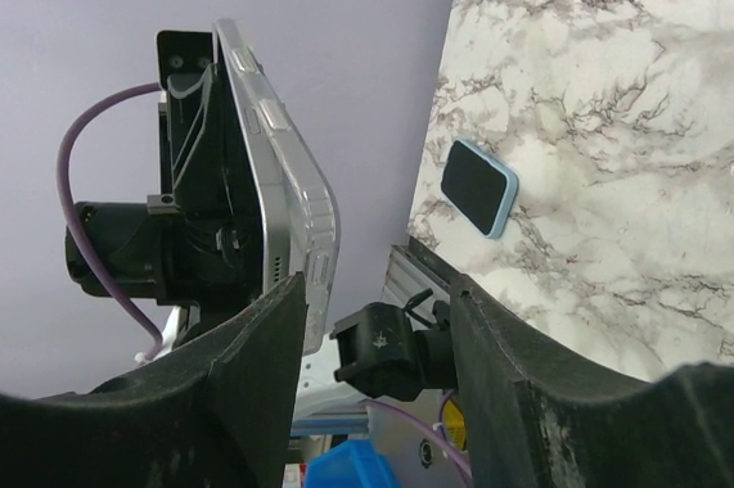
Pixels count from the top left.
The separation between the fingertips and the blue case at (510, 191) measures 15.3in.
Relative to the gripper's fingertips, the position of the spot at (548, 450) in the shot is lower.
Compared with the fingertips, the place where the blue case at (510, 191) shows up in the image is higher.
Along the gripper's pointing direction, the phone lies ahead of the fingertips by 12.0in.
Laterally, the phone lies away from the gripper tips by 4.0in to the right.
